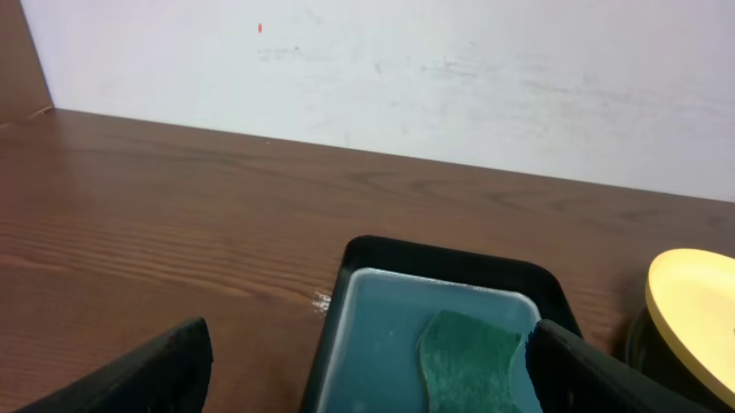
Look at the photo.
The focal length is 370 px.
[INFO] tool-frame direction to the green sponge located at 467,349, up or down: Down
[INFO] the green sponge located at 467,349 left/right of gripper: Right
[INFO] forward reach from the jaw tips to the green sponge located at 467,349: 0.120 meters
